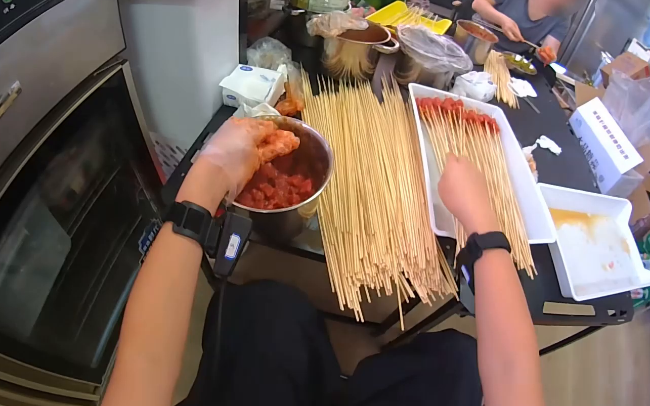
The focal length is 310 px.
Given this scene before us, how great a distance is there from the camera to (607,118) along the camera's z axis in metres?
0.772

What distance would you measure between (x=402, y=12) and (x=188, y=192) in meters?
1.062

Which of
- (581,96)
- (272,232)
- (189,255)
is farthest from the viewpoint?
(581,96)

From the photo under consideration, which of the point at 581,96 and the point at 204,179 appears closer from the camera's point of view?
the point at 204,179

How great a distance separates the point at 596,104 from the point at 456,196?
1.045 m

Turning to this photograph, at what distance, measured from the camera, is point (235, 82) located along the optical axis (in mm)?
560

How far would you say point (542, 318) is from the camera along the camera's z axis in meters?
0.401

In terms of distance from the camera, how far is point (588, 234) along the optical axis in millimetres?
496

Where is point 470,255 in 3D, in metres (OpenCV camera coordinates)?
(0.175, 0.067, 0.347)

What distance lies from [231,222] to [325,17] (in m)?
0.553

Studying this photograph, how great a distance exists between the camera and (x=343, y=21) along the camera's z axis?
0.579 meters

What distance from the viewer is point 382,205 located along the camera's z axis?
471mm

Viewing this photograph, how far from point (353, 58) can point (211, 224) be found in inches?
20.28

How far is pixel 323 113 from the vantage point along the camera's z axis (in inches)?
23.13

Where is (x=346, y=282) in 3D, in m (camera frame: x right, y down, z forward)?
(0.028, 0.107, 0.407)

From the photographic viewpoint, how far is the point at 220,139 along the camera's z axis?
1.043 ft

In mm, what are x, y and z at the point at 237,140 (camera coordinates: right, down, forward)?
(-96, -66, 324)

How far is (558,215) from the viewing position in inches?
20.70

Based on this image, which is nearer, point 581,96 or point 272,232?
point 272,232

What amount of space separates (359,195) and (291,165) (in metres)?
0.114

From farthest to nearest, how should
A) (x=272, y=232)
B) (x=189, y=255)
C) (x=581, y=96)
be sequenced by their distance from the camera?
(x=581, y=96), (x=272, y=232), (x=189, y=255)

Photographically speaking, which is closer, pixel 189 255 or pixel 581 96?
pixel 189 255

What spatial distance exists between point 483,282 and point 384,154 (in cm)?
29.3
